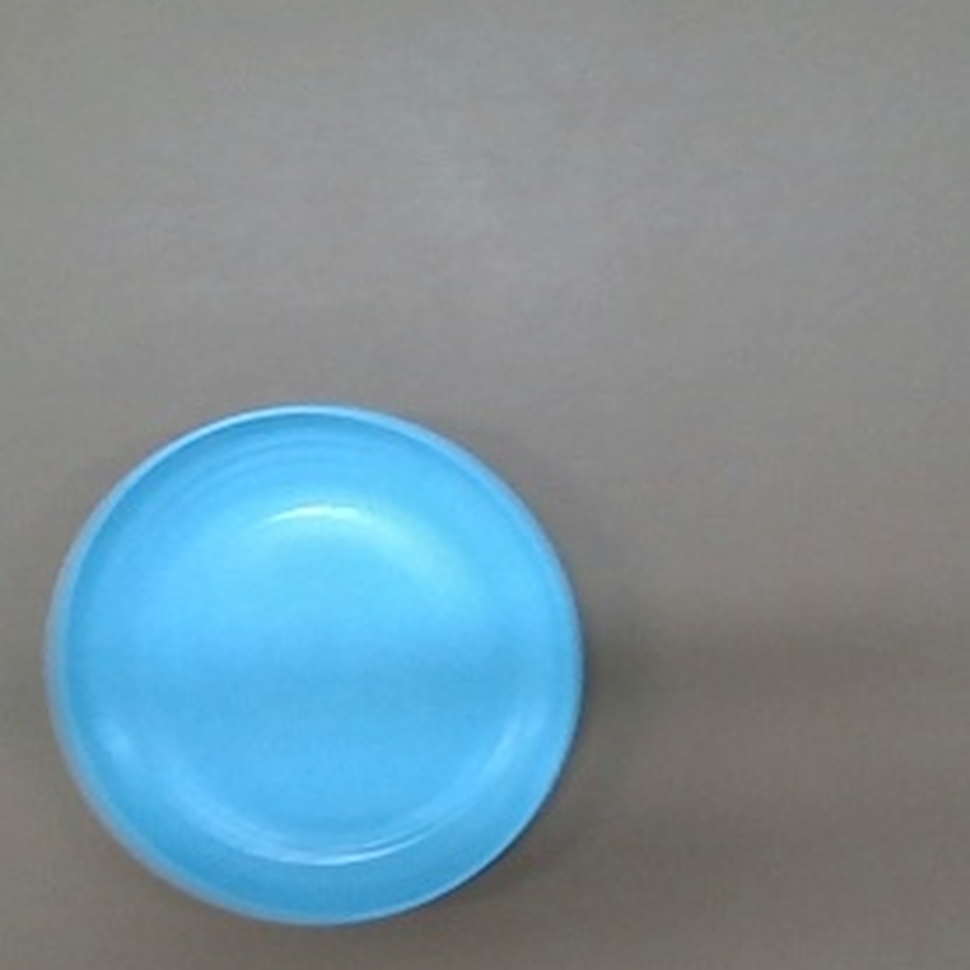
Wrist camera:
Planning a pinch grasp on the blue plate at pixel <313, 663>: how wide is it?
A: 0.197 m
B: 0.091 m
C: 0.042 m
A
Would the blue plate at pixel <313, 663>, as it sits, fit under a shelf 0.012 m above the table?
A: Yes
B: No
B
